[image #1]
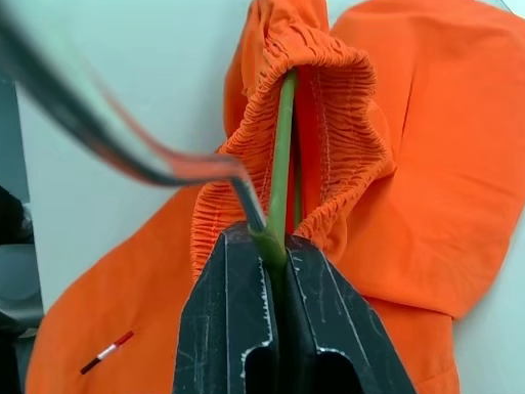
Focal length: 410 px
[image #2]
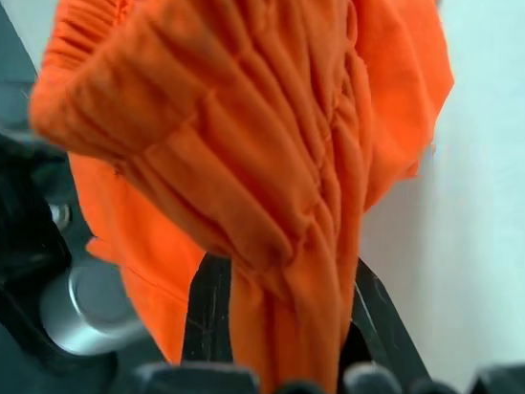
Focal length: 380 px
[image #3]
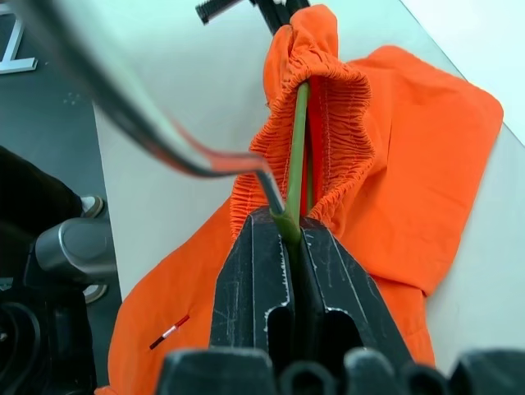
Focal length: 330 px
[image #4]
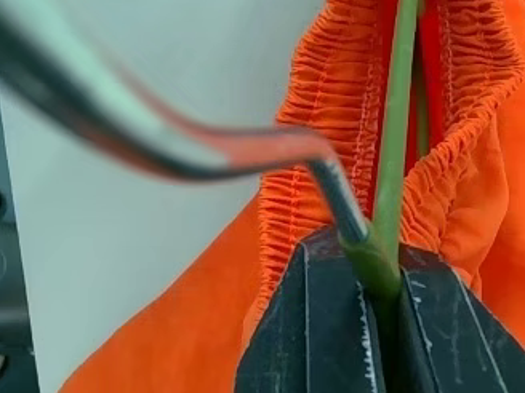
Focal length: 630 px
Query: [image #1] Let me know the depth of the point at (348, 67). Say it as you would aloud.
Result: Twelve centimetres.
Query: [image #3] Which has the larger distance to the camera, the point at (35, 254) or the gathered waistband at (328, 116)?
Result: The point at (35, 254).
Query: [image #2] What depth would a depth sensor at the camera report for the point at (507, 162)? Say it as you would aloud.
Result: Twenty-three centimetres.
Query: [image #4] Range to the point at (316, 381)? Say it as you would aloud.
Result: Six centimetres.
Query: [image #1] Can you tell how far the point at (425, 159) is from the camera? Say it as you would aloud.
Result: Twenty-four centimetres.
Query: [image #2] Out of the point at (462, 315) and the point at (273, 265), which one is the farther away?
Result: The point at (462, 315).
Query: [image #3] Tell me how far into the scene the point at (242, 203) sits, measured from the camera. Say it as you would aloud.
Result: Twelve centimetres.
